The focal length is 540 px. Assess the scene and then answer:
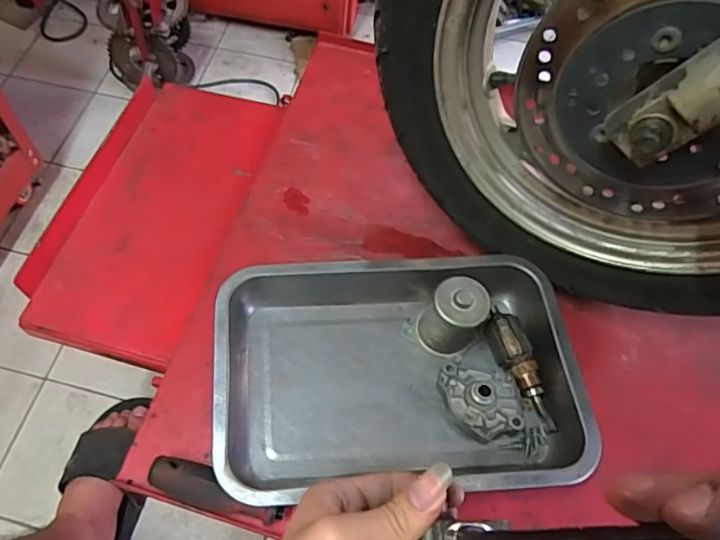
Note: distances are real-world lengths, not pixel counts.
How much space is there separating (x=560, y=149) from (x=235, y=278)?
28.6 centimetres

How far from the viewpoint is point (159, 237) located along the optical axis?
0.575m

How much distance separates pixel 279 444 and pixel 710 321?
1.437 ft

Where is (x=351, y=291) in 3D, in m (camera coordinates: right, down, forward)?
(-0.010, 0.023, 0.548)

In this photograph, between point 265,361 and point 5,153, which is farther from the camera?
point 5,153

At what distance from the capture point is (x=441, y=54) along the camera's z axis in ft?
1.458

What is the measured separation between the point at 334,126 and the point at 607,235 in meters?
0.333

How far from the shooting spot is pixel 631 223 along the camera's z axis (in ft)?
1.630

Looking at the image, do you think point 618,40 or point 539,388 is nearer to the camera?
point 618,40

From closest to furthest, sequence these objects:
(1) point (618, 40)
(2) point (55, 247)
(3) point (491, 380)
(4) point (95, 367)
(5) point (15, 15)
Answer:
(1) point (618, 40), (3) point (491, 380), (2) point (55, 247), (4) point (95, 367), (5) point (15, 15)

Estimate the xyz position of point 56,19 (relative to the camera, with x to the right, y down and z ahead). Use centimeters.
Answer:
(-68.1, -56.0, 118.2)

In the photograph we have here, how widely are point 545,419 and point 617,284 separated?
0.457 ft

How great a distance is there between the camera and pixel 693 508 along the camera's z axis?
0.507ft

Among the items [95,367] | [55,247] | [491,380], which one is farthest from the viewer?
[95,367]

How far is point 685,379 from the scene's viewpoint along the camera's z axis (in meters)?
0.534

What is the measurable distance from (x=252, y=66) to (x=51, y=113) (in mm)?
427

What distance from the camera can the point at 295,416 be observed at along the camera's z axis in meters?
0.474

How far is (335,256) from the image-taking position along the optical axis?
1.862 ft

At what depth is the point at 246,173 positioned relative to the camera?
0.622 m

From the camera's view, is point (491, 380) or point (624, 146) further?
point (491, 380)

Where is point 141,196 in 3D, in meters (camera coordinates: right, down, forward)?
(-0.245, -0.083, 0.590)

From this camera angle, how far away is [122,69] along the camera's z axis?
106.9 centimetres

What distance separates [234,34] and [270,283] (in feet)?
3.001
